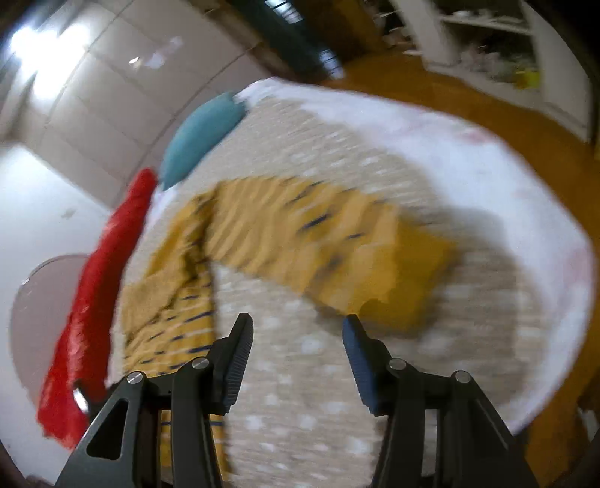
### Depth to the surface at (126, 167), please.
About 1686 millimetres

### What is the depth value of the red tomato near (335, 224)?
No red tomato in this image

